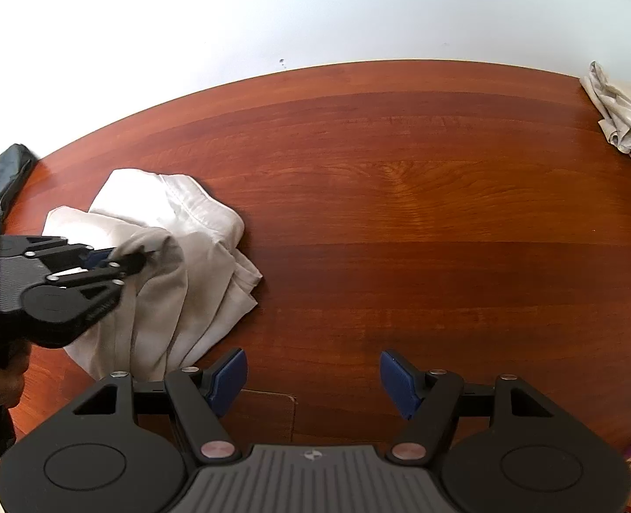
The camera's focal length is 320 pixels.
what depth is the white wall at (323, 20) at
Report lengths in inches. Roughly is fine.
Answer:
Approx. 17 inches
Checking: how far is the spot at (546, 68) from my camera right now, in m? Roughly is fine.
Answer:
Approx. 0.41 meters
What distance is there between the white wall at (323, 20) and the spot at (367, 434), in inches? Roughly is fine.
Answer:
Approx. 22 inches
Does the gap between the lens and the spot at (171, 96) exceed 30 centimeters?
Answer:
Yes
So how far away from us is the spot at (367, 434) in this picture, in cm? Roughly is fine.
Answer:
Approx. 22 centimeters
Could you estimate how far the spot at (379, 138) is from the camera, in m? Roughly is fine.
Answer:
Approx. 0.37 meters
